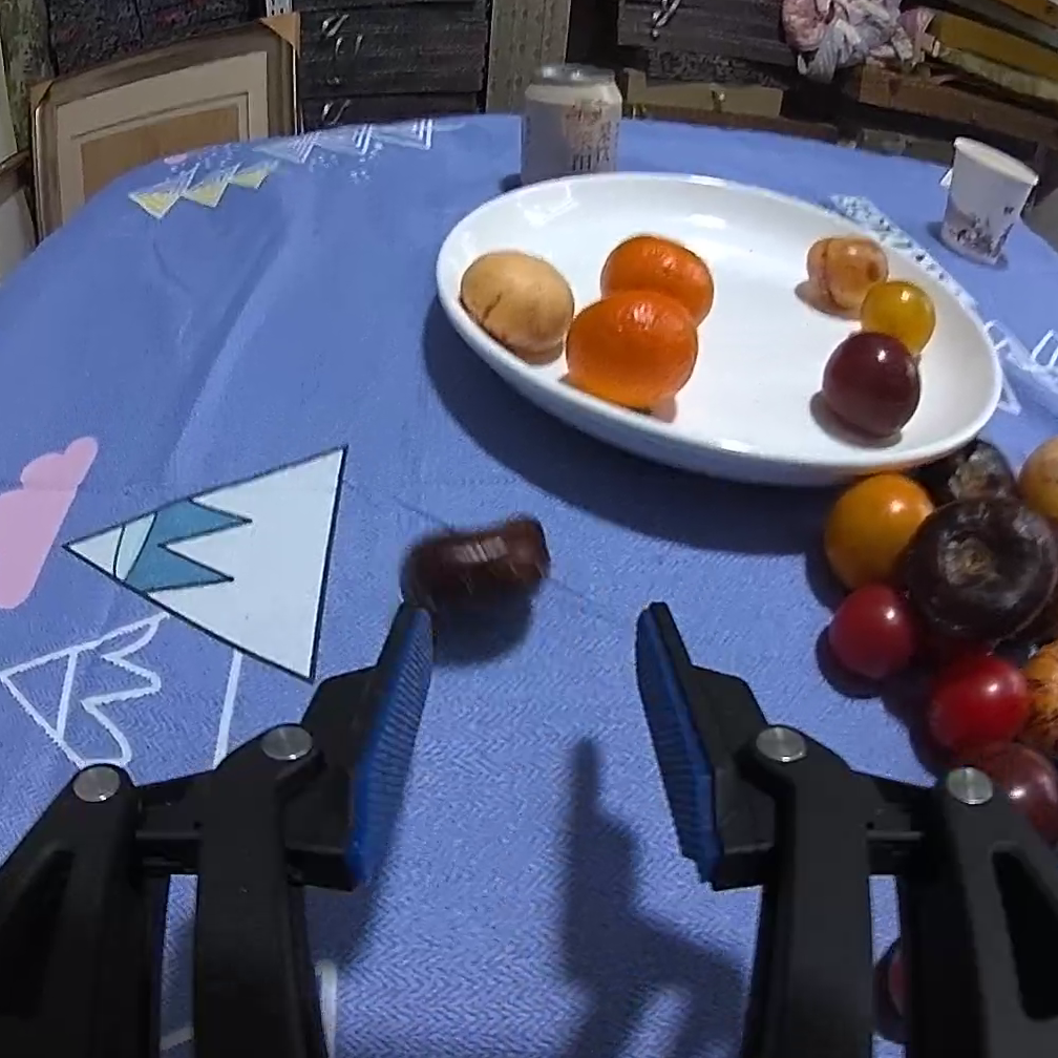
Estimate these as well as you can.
* **depth reading for the dark brown chestnut-like fruit at column 478, row 561:** 157 mm
* **depth reading for the drink can at column 572, row 125:** 358 mm
* **depth reading for the paper cup at column 987, row 214:** 368 mm
* **depth reading for the dark plum at column 873, row 385:** 209 mm
* **depth reading for the white oval plate at column 499, row 235:** 308 mm
* **the dark brown chestnut-like fruit at column 478, row 561 max extent:** 38 mm
* **the dark brown chestnut-like fruit at column 478, row 561_width:** 17 mm
